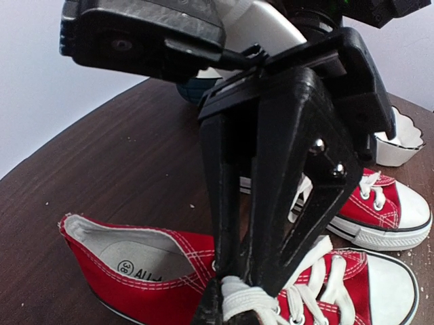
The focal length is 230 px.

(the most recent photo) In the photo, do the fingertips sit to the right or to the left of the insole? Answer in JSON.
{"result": "right"}
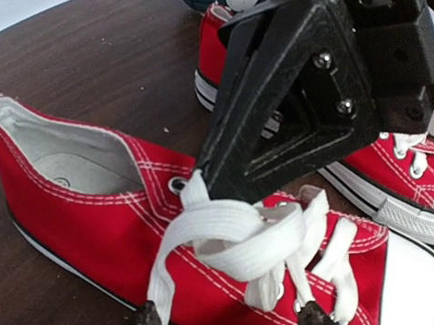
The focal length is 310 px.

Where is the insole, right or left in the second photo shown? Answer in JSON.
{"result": "left"}
